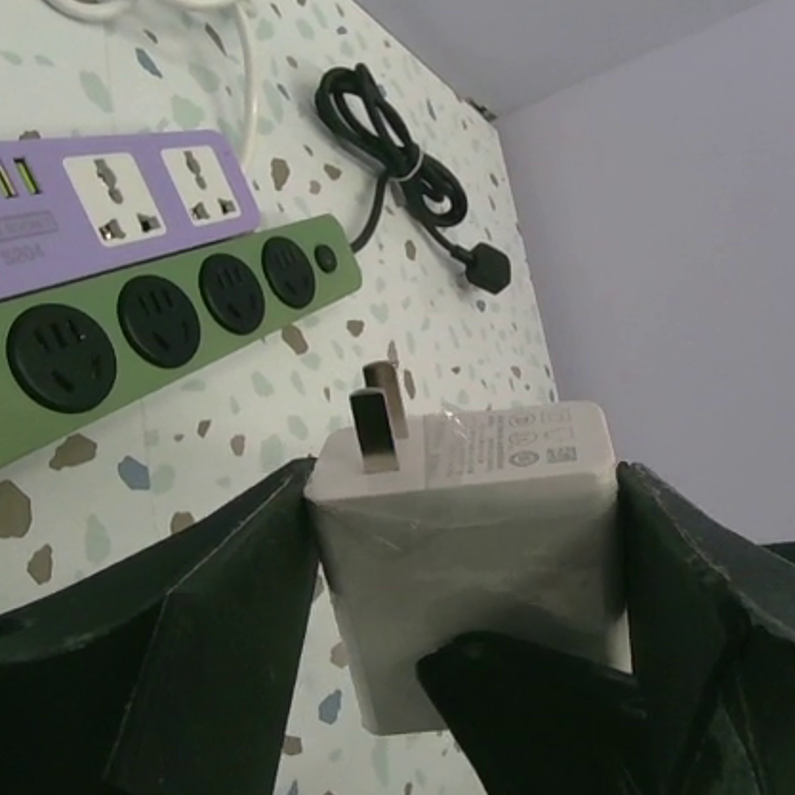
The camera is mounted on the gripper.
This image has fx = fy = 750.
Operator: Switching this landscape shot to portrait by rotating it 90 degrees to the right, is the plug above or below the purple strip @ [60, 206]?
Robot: below
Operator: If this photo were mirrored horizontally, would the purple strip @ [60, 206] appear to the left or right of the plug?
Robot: right
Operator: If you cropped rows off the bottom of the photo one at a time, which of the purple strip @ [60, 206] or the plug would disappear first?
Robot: the plug
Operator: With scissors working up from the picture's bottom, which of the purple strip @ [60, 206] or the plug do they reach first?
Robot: the plug
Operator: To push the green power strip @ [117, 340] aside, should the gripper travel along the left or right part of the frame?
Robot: left
